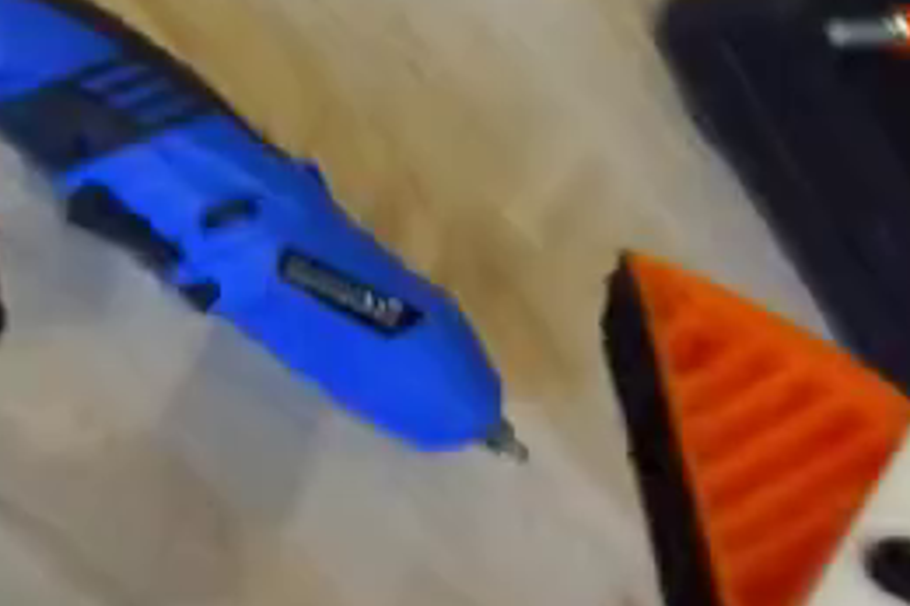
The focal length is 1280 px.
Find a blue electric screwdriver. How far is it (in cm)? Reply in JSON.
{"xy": [173, 176], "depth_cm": 34.1}
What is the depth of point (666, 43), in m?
0.466
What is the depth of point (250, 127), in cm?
35.8
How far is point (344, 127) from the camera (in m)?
0.408
